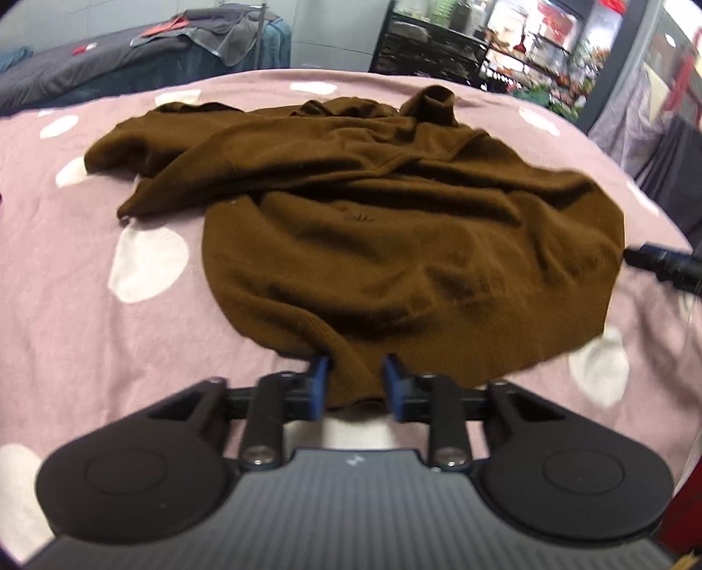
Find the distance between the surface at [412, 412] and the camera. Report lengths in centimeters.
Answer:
9.4 centimeters
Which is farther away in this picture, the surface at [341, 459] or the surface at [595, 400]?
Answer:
the surface at [595, 400]
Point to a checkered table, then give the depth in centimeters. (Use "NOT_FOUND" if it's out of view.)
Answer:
NOT_FOUND
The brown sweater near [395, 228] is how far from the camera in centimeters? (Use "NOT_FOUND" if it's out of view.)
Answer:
19.1 centimeters
